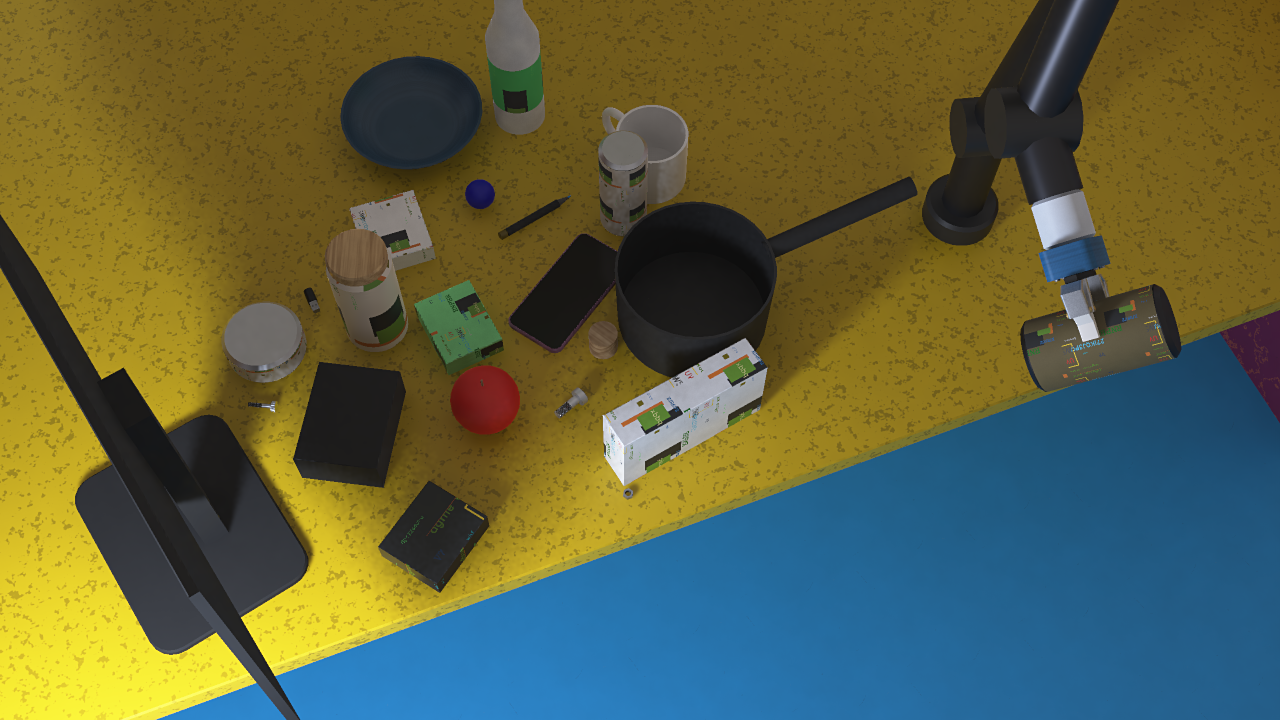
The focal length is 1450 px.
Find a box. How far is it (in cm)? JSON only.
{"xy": [350, 424], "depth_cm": 147.7}
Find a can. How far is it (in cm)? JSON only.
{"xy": [1118, 346], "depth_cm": 122.9}
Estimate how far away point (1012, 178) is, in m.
1.688
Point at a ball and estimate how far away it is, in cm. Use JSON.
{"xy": [480, 194], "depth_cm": 163.4}
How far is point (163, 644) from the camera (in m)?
1.405
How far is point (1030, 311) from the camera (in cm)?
160.2
